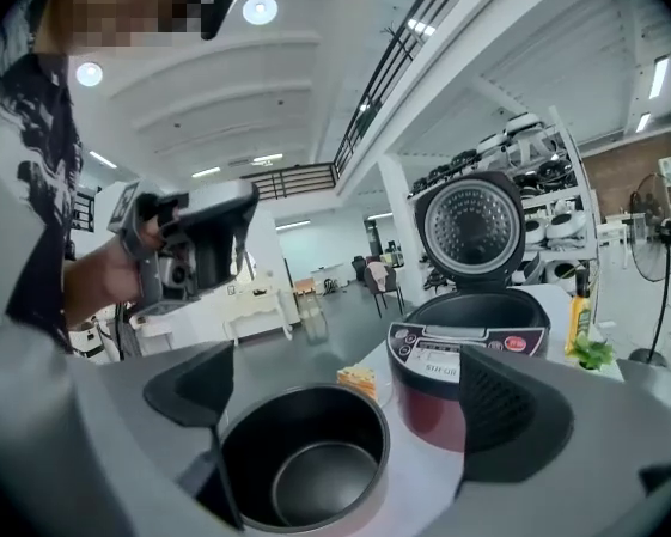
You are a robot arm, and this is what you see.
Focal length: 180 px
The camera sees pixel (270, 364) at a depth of 2.1 m.
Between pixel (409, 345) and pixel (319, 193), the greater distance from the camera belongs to pixel (319, 193).
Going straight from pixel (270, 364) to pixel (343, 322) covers 1.3 m.
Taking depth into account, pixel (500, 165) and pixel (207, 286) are 1.9 m apart.
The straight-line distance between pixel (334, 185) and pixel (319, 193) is 0.5 m.
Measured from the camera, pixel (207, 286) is 0.2 m away.
